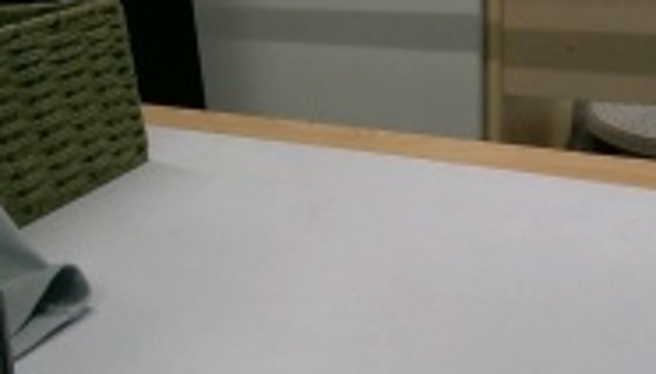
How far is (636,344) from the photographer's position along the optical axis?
314 millimetres

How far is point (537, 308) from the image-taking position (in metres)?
0.345

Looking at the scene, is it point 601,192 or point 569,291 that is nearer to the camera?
point 569,291

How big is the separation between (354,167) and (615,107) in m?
1.646

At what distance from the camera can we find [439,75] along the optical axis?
164.5cm

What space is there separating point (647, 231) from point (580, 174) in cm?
11.9

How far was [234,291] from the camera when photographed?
1.265 ft

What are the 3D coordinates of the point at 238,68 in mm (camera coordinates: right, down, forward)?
(-216, -279, 1870)

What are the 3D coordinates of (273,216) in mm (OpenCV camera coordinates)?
(-33, 19, 462)

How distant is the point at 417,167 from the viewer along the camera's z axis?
1.682 ft

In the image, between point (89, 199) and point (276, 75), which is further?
point (276, 75)

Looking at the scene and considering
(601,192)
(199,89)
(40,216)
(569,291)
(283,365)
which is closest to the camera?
(283,365)

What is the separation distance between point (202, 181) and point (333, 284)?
17.5 centimetres

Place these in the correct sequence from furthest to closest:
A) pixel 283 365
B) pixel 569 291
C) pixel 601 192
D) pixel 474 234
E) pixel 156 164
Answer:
1. pixel 156 164
2. pixel 601 192
3. pixel 474 234
4. pixel 569 291
5. pixel 283 365

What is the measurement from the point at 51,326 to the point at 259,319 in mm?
102

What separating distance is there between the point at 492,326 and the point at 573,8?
1.274 m

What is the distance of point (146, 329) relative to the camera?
1.174ft

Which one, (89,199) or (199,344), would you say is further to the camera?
(89,199)

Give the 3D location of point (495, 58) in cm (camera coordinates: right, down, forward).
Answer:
(33.7, -25.6, 159.0)

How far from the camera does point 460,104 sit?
164.9 centimetres

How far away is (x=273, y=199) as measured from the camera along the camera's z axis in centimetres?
48.8

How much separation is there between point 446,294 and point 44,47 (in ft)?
0.971

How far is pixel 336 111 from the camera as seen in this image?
5.848 ft
